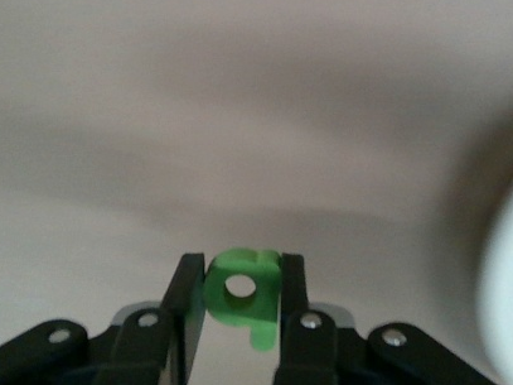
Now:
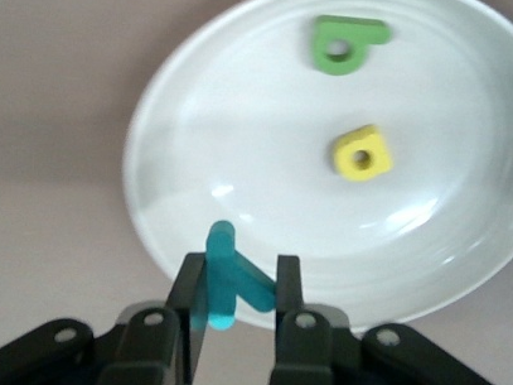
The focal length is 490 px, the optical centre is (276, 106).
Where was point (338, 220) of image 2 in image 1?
out of view
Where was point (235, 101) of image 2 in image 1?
out of view
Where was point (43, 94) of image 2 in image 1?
[430, 95]
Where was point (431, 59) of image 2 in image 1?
out of view
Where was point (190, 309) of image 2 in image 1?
on the gripper
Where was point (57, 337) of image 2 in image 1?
on the gripper
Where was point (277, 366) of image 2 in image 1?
on the gripper
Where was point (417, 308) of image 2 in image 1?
out of view
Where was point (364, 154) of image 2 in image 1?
out of view
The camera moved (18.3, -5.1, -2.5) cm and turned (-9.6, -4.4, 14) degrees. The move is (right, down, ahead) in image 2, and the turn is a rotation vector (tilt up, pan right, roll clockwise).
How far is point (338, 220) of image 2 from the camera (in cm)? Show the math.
In image 1: out of view, so can't triangulate
Estimated depth ≈ 26.1 cm
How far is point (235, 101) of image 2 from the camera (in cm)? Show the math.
In image 1: out of view, so can't triangulate
Estimated depth ≈ 22.5 cm
